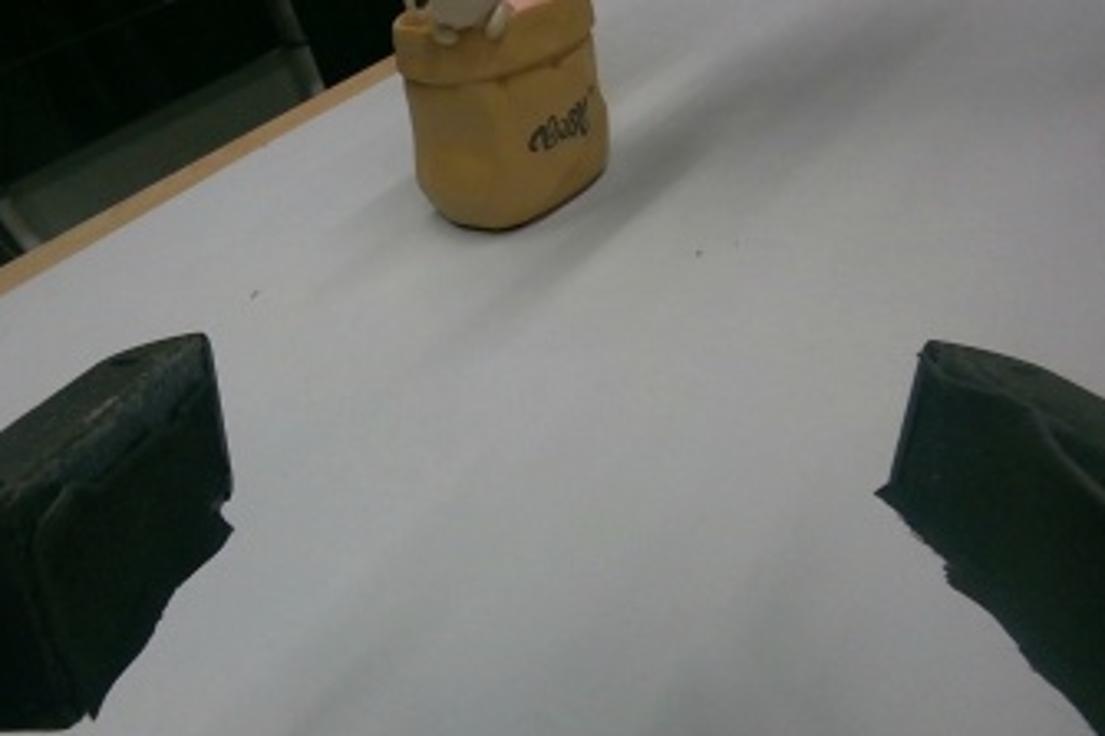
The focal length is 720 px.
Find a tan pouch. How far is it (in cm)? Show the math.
Location: (509, 123)
Opposite edges: (415, 126), (601, 101)
Size in the image = √((601 - 415)² + (126 - 101)²) = 188 px
Real size ≈ 7.5 cm
Depth = focal length · real size / size in the image = 720 · 7.5 / 188 = 28.7 cm
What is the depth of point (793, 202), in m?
0.263
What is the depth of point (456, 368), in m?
0.232
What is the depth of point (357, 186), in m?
0.360
